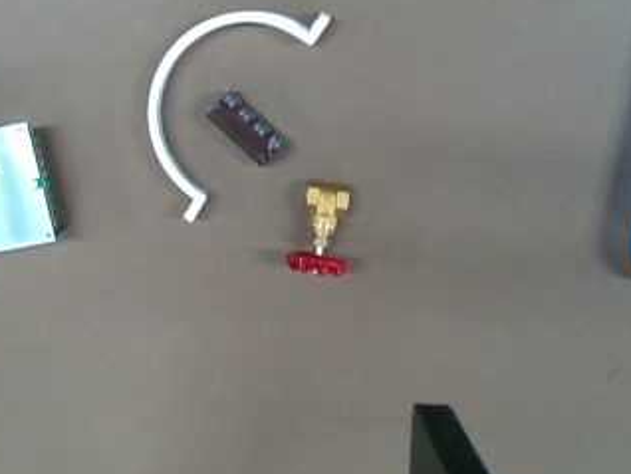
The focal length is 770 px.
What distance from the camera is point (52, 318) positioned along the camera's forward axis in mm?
661

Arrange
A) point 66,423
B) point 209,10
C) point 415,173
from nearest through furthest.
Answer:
point 209,10
point 415,173
point 66,423

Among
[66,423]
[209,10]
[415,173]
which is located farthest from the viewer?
[66,423]

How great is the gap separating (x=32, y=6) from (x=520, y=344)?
0.50 metres

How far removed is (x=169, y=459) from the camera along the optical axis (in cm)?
70.3

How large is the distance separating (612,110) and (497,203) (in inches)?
4.64

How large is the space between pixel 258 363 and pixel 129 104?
0.25 m

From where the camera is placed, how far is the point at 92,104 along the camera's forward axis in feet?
2.01

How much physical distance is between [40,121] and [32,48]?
0.06 metres

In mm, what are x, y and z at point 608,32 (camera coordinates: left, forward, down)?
(-232, 625, -164)

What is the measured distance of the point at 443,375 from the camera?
2.284 feet

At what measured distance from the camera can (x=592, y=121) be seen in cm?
64.4

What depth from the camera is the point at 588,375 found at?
2.310 feet

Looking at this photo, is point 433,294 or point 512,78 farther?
point 433,294

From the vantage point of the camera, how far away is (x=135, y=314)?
664 mm

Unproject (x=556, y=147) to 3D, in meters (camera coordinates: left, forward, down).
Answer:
(-0.195, 0.648, -0.074)

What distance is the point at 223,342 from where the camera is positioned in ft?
2.22

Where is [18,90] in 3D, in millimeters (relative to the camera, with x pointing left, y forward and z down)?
(245, 606, -121)

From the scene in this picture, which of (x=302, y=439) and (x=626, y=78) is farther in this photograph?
(x=302, y=439)

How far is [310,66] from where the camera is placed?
617 millimetres

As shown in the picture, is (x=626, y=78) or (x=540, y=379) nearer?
(x=626, y=78)

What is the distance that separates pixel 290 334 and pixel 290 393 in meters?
0.06

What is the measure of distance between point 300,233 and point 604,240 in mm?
253
